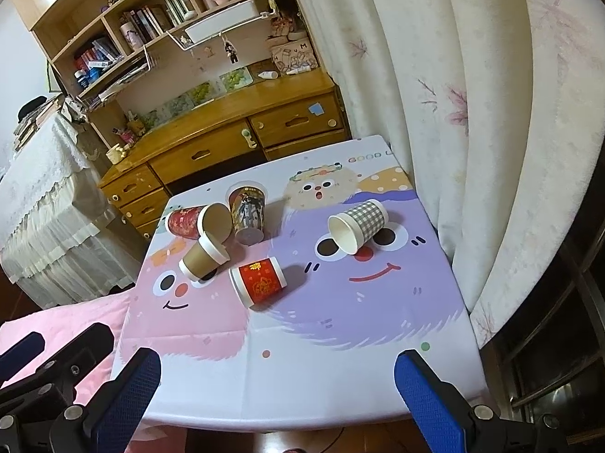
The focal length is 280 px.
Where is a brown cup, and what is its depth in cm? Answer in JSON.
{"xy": [203, 258], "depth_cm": 67.6}
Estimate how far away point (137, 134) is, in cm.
208.6
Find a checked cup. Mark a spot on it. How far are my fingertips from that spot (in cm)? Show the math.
Where the fingertips would meet: at (272, 344), depth ~ 12.9 cm
Checked cup: at (356, 227), depth ~ 53.3 cm
Forward = object depth - fingertip depth = 53.3 - 12.9 = 40.4 cm
Right of the fingertips ~ 17.0 cm
Down from the fingertips ~ -11.5 cm
Straight-line distance = sqrt(forward**2 + right**2 + down**2) = sqrt(40.4**2 + 17.0**2 + (-11.5)**2) = 45.3 cm
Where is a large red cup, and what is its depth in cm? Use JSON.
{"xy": [199, 222], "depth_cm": 71.9}
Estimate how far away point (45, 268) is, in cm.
219.1
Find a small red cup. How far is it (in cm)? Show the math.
Pixel: (259, 280)
Opposite edges: (236, 292), (281, 269)
Size in pixels = sqrt((281 - 236)**2 + (292 - 269)**2) = 51 px
Physical size ~ 10.1 cm
Depth = focal length * physical size / size in pixels = 280 * 10.1 / 51 = 55.5 cm
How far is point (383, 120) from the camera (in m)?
0.79
